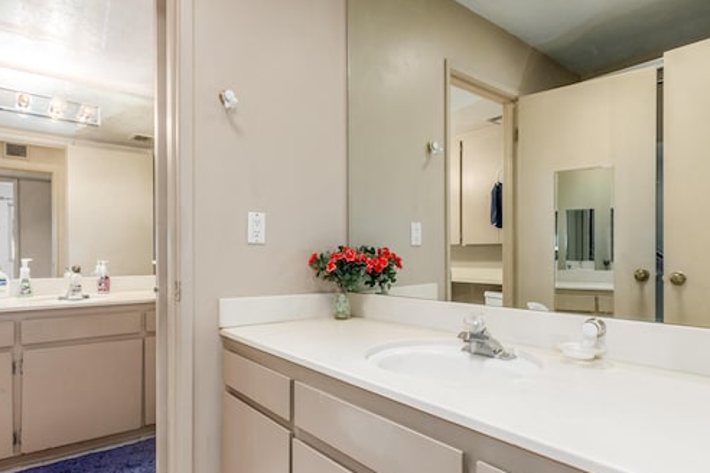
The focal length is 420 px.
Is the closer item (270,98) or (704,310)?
(704,310)

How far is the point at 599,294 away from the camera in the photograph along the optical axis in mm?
1118

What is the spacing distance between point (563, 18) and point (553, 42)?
0.07 meters

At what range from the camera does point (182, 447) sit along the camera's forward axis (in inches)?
55.2

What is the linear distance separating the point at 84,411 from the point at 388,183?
2081 millimetres

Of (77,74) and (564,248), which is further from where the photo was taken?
(77,74)

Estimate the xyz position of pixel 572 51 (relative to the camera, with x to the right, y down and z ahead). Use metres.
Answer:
(0.61, -0.52, 1.21)

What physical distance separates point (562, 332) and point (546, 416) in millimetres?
547

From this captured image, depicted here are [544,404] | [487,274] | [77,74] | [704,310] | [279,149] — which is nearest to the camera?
[544,404]

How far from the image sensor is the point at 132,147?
2984 mm

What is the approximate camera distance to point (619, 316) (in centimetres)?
106

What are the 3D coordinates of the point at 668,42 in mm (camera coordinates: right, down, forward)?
(761, -468, 1048)

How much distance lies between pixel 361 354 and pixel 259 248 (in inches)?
26.4

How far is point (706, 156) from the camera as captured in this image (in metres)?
0.96

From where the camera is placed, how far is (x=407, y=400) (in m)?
0.77

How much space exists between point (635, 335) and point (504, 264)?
1.39ft

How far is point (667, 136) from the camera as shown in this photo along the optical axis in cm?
103

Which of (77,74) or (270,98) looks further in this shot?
(77,74)

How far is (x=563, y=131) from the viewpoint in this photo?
48.7 inches

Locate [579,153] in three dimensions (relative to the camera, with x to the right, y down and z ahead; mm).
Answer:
(638, -233, 1210)

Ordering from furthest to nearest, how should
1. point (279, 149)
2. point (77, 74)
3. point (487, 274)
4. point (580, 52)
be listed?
point (77, 74) → point (279, 149) → point (487, 274) → point (580, 52)

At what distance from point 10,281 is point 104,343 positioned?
701 mm

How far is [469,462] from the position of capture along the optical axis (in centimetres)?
68
